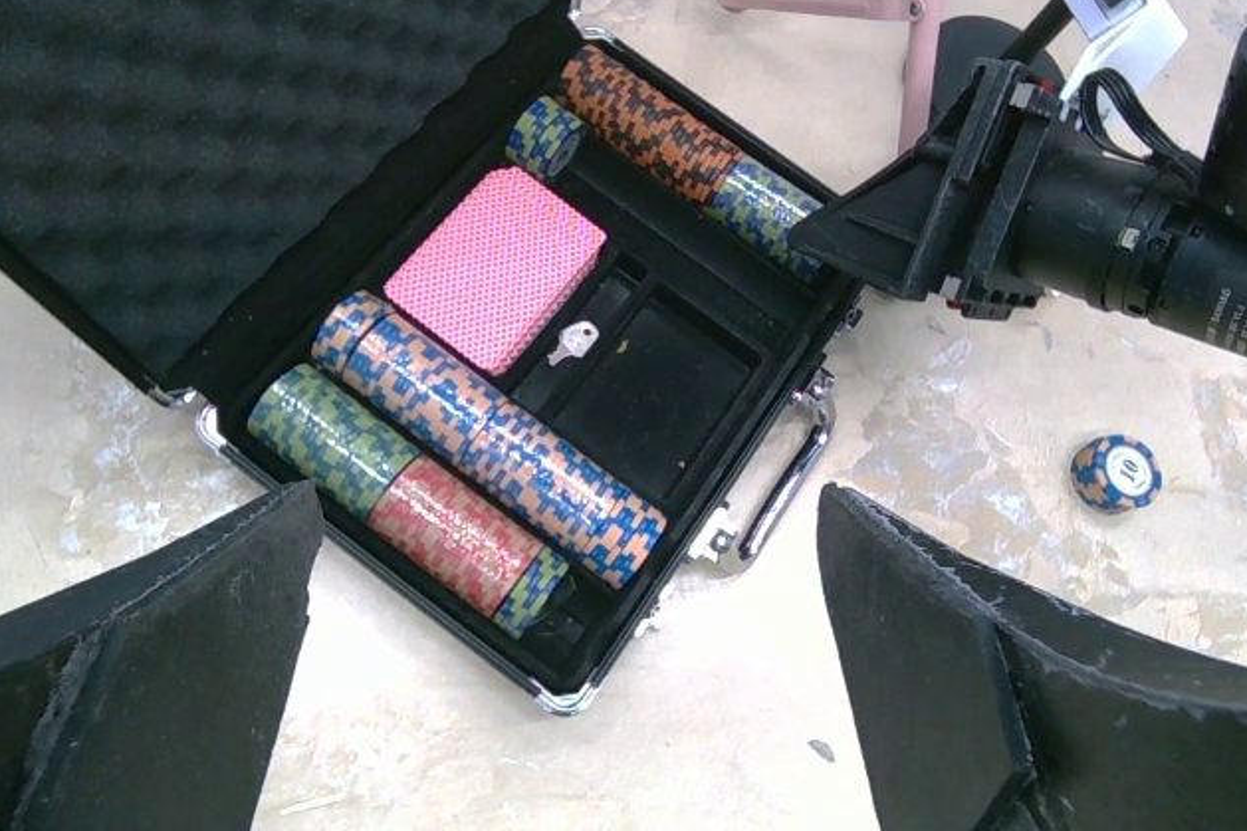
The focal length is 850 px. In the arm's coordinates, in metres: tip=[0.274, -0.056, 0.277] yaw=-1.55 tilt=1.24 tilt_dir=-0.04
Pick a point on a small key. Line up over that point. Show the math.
Small key: at (579, 334)
Going straight down, the gripper lands at: (504, 624)
Offset right in the image ≈ 0.033 m
Offset up in the image ≈ 0.145 m
Image right, in the arm's axes = (cos(yaw), sin(yaw)) = (cos(-1.55), sin(-1.55)) = (0.021, -1.000)
Image up, in the arm's axes = (-sin(yaw), cos(yaw)) = (1.000, 0.021)
Move = offset right * image right + offset up * image up = 0.033 * (0.021, -1.000) + 0.145 * (1.000, 0.021) = (0.146, -0.030) m
Target = tip + move = (0.274, -0.056) + (0.146, -0.030) = (0.420, -0.086) m
Distance to move = sqrt(0.146^2 + (-0.030)^2) = 0.149 m
Lined up to begin with (within 0.02 m)? 0.149 >= 0.02, so no
